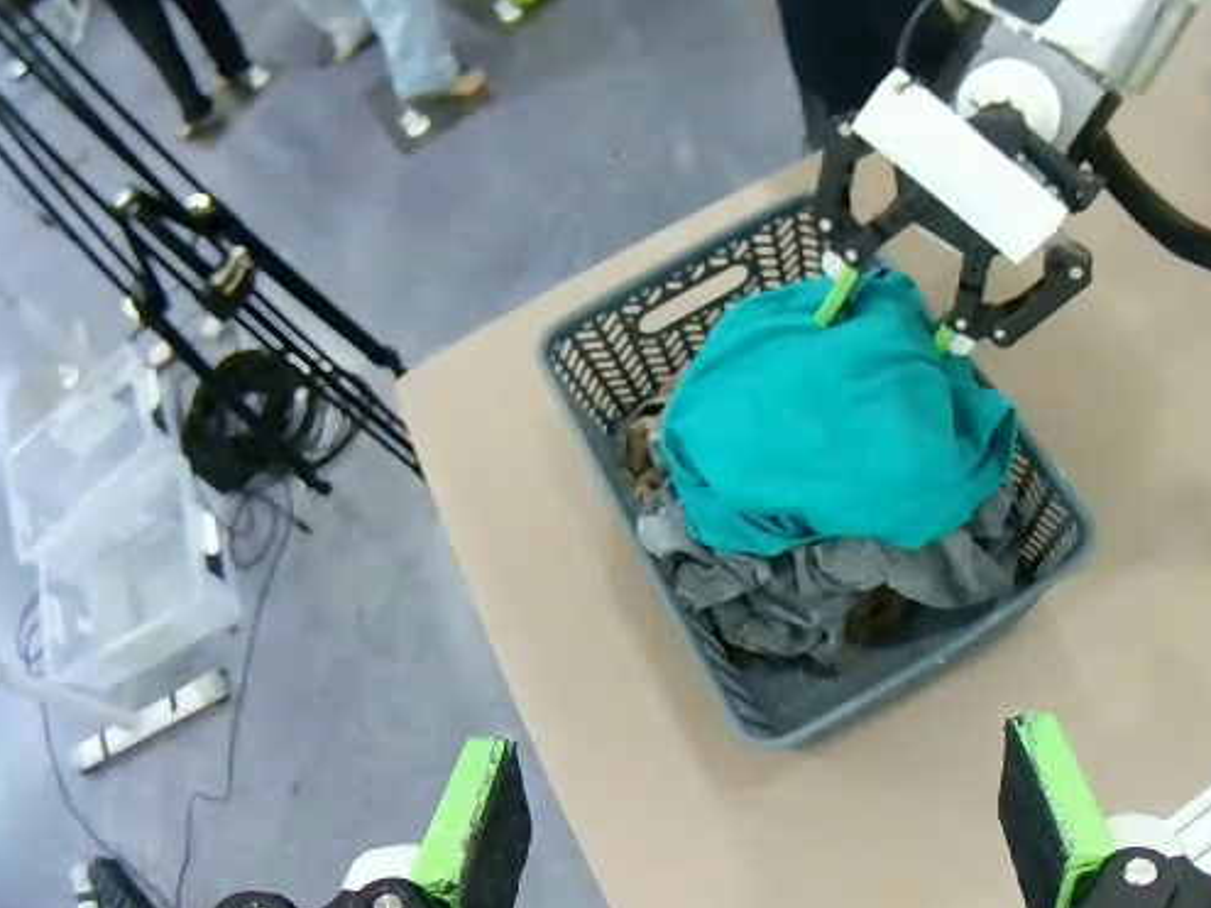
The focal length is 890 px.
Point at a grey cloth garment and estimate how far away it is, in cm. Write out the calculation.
Position in the image: (786, 605)
Edges: (666, 574), (1011, 577)
Span in pixels = sqrt((1011 - 666)**2 + (577 - 574)**2) = 345 px
Actual span ~ 19.8 cm
Distance = focal length * actual span / span in pixels = 890 * 19.8 / 345 = 51.1 cm
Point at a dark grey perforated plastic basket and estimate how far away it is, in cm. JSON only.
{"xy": [617, 348], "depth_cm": 60.2}
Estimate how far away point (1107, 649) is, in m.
0.536
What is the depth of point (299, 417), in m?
1.825
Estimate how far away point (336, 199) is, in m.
2.081
